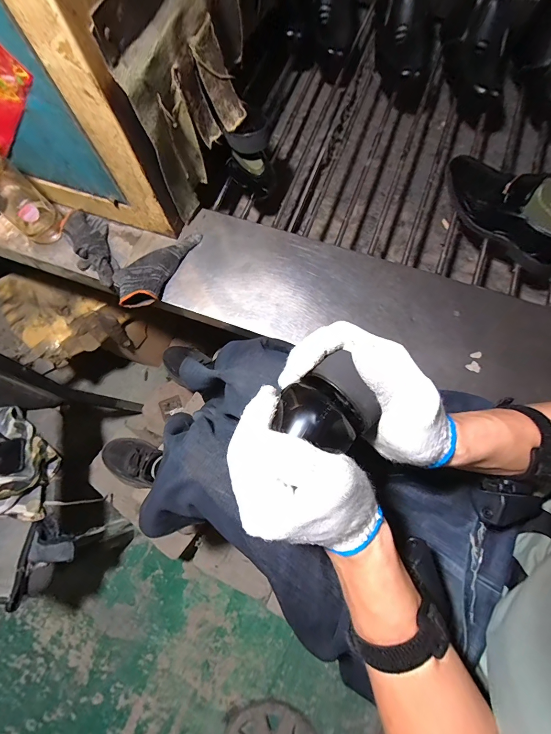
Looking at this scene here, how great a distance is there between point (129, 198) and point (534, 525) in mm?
718

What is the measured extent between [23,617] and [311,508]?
1394mm

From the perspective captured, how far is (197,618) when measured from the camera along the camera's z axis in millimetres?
1054

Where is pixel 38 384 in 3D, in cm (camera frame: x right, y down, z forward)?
(-54.4, 4.0, 74.9)

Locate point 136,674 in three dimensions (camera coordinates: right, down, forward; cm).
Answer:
(-42.8, 94.0, 100.1)

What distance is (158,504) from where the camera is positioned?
0.457 meters

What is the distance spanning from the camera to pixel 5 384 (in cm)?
69.0

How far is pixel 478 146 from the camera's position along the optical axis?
842 mm

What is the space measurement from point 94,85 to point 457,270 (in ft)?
2.378

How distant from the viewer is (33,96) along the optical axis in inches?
16.18

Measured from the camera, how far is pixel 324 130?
824mm

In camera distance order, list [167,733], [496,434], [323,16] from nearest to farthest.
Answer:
[496,434] → [323,16] → [167,733]

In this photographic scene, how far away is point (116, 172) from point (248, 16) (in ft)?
1.389

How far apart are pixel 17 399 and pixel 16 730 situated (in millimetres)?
1042

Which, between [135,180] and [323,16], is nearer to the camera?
[135,180]

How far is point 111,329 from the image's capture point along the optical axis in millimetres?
929

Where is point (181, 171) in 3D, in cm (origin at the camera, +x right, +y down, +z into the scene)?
(-15.7, -32.3, 54.4)

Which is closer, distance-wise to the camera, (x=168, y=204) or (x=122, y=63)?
(x=122, y=63)

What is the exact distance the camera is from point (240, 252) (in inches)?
24.09

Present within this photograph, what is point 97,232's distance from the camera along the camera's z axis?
0.612 meters

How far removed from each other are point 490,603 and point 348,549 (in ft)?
0.705

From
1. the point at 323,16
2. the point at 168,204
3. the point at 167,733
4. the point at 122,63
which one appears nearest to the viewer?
the point at 122,63

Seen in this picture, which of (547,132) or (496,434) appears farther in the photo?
(547,132)
